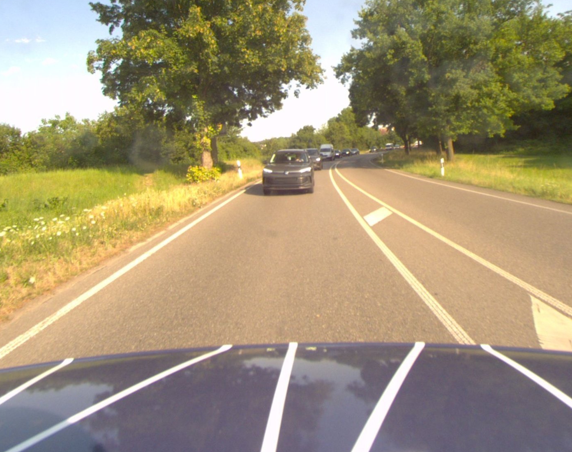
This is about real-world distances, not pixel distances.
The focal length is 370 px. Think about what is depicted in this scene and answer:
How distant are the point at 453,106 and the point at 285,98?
38.7 ft

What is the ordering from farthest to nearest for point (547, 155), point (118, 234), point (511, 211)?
point (547, 155) > point (511, 211) > point (118, 234)

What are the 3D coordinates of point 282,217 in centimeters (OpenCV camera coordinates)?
(-10, -25, 956)

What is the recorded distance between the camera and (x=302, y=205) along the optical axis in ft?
37.5

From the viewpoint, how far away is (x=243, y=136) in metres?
55.5

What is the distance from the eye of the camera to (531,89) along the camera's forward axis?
2511cm

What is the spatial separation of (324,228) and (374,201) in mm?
4103

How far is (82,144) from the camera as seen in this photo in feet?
102

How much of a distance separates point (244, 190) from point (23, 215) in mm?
8183

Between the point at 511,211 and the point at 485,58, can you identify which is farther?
the point at 485,58

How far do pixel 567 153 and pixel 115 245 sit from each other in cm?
4538

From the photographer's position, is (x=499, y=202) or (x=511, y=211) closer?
(x=511, y=211)

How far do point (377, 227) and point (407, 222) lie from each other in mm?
860

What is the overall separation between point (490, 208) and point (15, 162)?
96.4ft

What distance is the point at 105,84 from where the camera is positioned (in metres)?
20.9

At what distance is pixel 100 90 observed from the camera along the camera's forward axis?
2112cm

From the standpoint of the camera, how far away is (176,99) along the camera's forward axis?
18933mm

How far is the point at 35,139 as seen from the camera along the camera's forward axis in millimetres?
27074

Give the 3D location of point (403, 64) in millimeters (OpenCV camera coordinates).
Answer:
(10010, -13729, 29948)

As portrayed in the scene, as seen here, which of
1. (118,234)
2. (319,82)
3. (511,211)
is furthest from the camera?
(319,82)

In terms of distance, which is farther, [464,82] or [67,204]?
[464,82]

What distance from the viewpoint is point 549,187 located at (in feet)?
40.1

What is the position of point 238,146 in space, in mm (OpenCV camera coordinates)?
(-6545, -10773, 49829)
